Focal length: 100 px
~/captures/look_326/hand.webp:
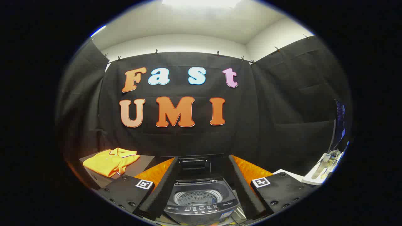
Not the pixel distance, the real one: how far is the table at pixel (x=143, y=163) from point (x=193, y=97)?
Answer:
823 millimetres
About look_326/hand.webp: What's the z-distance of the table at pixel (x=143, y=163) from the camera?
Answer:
407 millimetres
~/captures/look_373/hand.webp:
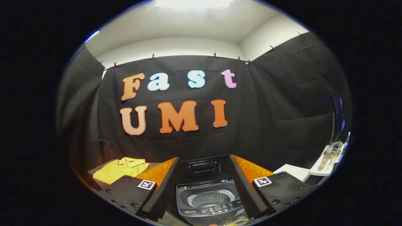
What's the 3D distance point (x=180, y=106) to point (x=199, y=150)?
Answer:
550 millimetres
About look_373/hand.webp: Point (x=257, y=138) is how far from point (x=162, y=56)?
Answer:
1743 millimetres
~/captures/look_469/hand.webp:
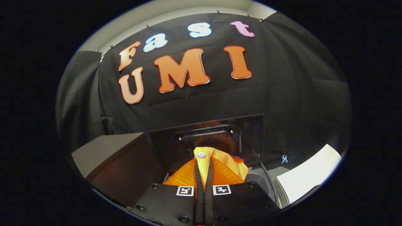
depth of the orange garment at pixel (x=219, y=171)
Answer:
98 millimetres
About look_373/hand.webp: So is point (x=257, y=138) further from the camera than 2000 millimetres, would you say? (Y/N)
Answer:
N
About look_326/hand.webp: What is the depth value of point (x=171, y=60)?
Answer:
1030 millimetres
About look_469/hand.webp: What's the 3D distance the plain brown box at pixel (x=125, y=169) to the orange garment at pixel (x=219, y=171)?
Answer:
279 millimetres
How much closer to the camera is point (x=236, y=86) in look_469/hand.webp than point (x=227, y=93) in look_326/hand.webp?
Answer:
413 millimetres
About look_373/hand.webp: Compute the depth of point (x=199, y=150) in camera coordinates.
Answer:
1010 millimetres
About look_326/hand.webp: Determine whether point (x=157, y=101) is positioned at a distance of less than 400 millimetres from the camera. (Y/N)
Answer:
N
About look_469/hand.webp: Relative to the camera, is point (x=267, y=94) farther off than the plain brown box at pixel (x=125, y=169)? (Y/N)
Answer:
Y
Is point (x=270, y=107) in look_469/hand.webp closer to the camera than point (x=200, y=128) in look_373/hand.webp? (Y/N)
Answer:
Y
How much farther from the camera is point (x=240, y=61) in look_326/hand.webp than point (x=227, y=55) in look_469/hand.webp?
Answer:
585 millimetres
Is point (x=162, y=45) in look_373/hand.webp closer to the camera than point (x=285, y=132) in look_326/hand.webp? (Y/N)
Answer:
N
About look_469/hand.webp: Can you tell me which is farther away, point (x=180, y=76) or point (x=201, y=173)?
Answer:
point (x=180, y=76)
